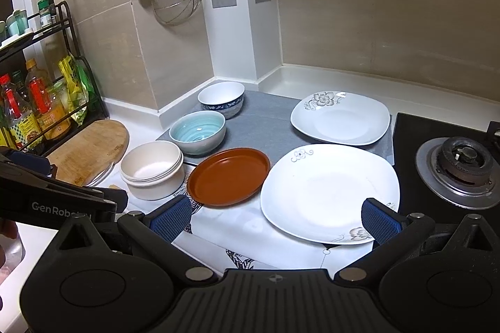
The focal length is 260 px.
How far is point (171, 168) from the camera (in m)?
0.401
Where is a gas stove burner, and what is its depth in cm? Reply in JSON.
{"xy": [460, 166], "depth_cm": 38.9}
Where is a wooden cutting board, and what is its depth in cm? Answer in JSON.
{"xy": [87, 149], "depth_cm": 54.8}
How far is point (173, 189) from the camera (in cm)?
41.4
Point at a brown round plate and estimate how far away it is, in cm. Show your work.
Pixel: (229, 175)
Edges: (187, 192), (270, 163)
Size in pixels = sqrt((270 - 187)^2 + (192 - 163)^2) = 88 px
True size ≈ 14.6 cm
Distance = focal length * true size / size in pixels = 260 * 14.6 / 88 = 43.1 cm
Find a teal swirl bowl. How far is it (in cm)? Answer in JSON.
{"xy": [198, 132], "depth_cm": 56.2}
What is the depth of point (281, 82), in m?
0.793
